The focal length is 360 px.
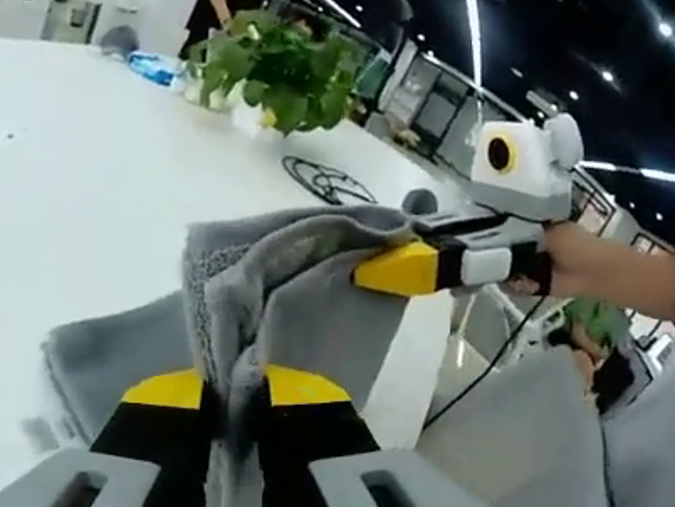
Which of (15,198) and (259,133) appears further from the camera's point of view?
(259,133)

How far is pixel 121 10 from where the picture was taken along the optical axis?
2150 mm

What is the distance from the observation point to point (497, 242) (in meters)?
0.208

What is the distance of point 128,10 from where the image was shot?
2.143m

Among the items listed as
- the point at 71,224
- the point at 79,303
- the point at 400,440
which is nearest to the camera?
the point at 79,303

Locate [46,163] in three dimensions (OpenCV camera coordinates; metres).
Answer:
(-0.342, -0.101, 0.310)

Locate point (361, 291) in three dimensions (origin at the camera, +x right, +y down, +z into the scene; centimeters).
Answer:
(1.4, 2.1, 20.3)

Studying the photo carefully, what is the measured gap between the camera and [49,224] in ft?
0.849

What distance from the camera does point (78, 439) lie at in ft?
0.515

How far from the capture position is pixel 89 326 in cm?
19.9

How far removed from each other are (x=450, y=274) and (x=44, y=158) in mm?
450

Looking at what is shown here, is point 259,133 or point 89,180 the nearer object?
point 89,180

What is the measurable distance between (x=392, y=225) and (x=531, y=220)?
0.353ft

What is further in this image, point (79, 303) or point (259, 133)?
point (259, 133)

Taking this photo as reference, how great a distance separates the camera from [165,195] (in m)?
0.408

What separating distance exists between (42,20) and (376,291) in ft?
9.179

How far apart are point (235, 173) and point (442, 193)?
111.6 cm

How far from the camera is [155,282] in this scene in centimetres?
29.8

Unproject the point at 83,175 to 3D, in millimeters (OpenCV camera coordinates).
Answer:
(-300, -88, 339)

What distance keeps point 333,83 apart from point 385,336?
0.597 m

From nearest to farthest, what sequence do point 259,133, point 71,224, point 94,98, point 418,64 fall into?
point 71,224 < point 94,98 < point 259,133 < point 418,64

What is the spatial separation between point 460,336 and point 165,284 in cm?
115.8

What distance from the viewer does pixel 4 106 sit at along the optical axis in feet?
1.059
